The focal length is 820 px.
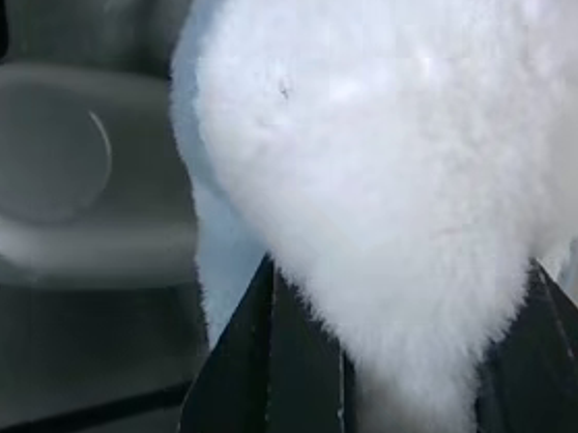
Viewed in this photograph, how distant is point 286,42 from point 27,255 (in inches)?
9.79

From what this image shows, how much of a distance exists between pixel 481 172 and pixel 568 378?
1.9 centimetres

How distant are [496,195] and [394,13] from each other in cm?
1.9

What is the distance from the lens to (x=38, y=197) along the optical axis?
11.93 inches

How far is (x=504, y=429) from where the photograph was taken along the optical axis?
67 millimetres

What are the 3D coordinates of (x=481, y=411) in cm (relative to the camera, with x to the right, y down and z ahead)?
(1.6, 1.6, 7.1)

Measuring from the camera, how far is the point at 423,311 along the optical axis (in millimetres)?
71

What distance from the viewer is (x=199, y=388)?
0.230 feet

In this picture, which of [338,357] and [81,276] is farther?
[81,276]

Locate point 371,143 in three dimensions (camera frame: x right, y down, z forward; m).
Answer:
(0.007, -0.006, 0.071)

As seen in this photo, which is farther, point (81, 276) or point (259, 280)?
point (81, 276)

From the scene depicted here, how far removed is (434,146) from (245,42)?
0.064ft

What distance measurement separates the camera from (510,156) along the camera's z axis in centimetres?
7.3

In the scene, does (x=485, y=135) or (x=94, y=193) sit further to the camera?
(x=94, y=193)

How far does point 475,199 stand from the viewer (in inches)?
2.83

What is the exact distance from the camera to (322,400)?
6.8 centimetres

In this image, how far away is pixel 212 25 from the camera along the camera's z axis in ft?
0.250

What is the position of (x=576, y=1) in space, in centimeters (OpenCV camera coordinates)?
(2.9, -2.1, 8.0)

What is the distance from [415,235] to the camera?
7.1cm

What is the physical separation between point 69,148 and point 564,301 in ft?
0.887

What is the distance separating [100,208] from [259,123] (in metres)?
0.264
